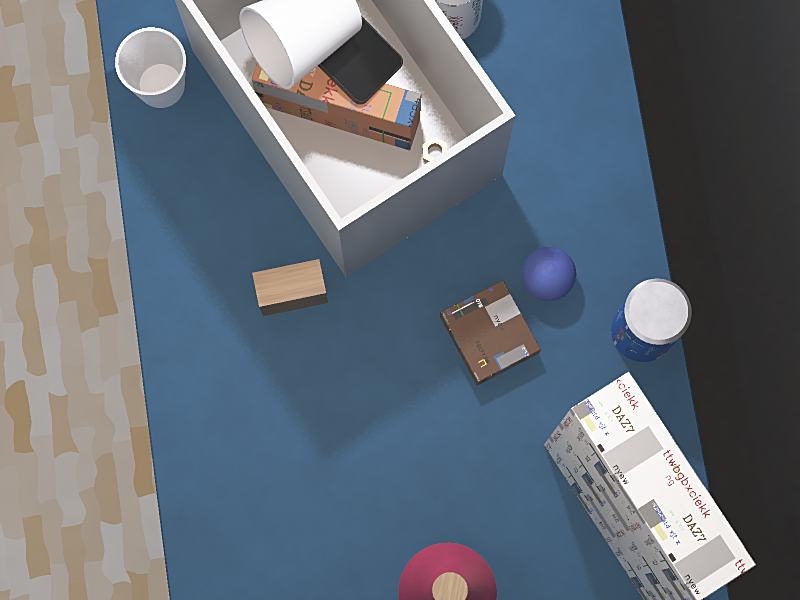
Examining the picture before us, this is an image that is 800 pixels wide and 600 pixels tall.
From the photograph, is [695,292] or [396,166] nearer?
[396,166]

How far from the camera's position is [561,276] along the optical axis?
181.5cm

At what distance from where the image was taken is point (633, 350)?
70.90 inches

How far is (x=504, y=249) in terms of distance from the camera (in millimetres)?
1876

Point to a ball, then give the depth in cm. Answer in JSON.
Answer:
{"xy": [548, 274], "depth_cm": 181.3}

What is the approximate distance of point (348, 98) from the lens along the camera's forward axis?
1811 mm

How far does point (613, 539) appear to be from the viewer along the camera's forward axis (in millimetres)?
1762

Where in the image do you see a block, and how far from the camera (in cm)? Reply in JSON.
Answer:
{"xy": [290, 287], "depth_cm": 181.2}

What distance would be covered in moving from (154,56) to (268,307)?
0.998 ft

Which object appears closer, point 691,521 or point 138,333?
point 691,521

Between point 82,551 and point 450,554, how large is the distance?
3.302ft

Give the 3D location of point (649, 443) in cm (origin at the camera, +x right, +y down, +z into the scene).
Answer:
(21.6, 12.4, 153.7)

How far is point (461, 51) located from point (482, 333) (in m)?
0.308

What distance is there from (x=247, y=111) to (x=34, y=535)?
0.919 meters

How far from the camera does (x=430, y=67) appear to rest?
1.855 m

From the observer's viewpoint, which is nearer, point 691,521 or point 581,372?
point 691,521

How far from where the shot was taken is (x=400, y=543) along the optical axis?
1.818 m

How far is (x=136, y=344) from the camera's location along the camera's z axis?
8.181 ft

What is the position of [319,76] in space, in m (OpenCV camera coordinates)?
(-0.082, -0.229, 1.815)
